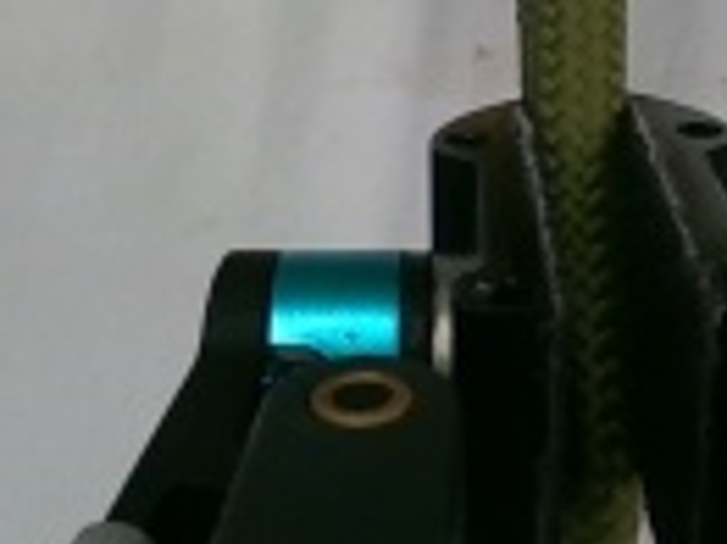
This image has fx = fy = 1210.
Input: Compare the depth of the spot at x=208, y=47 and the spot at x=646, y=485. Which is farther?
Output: I think the spot at x=208, y=47.
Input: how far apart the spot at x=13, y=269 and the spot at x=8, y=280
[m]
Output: Somewhere around 0.002 metres.
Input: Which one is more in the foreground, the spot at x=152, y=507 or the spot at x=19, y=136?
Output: That's the spot at x=152, y=507.
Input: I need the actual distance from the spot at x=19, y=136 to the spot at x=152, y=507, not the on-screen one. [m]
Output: Best guess: 0.180 metres.
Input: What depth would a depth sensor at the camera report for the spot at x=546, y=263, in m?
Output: Roughly 0.084 metres from the viewpoint.
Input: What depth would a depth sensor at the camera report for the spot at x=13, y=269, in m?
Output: Roughly 0.232 metres.
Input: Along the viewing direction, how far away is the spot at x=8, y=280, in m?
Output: I'd say 0.231 metres.
